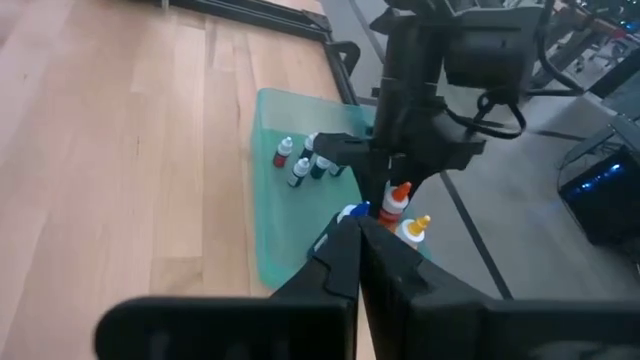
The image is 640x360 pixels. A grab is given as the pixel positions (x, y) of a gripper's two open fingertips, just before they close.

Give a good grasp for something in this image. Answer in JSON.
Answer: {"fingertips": [[248, 212], [272, 216]]}

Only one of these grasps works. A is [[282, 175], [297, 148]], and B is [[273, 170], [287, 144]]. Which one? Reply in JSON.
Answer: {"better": "B", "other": "slips"}

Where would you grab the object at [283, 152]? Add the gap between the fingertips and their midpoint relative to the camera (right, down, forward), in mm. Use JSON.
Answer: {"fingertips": [[267, 159], [292, 155]], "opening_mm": 38, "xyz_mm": [-52, -28, 439]}

